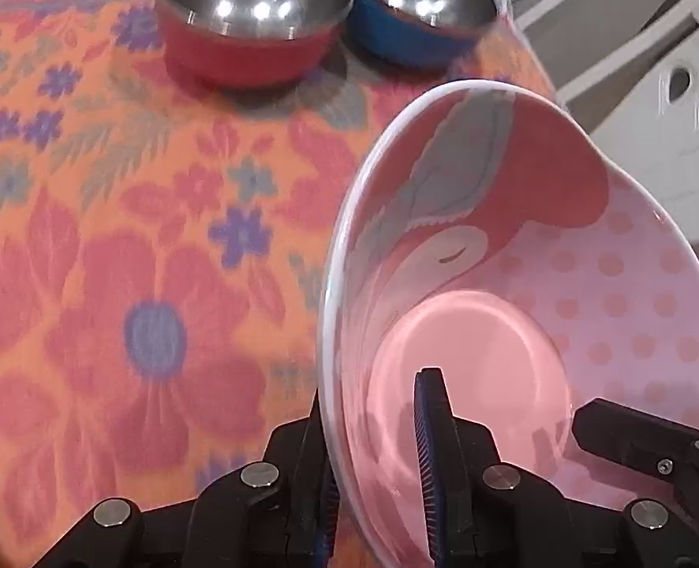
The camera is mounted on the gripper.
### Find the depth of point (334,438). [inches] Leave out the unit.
3.1

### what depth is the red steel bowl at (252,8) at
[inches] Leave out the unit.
10.9

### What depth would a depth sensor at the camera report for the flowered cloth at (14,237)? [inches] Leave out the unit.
7.9

